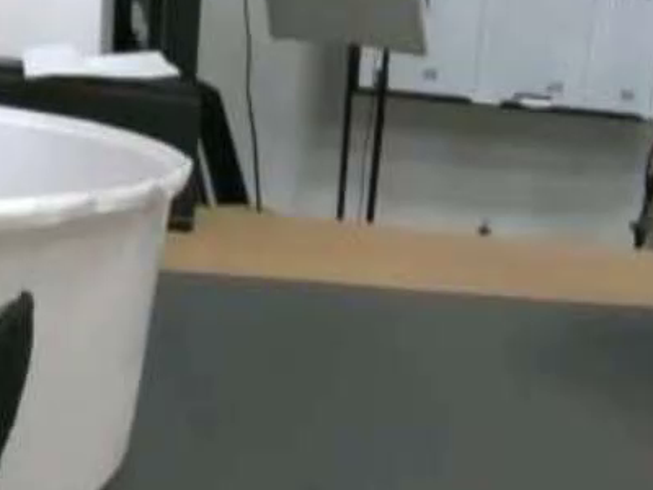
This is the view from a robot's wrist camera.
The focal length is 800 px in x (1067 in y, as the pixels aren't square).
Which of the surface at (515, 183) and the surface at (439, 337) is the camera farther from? the surface at (515, 183)
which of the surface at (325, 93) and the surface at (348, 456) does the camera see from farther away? the surface at (325, 93)
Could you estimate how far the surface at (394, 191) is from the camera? 314 centimetres
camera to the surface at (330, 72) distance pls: 299 centimetres
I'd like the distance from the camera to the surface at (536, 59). 297 centimetres
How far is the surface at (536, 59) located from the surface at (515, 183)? 42 centimetres
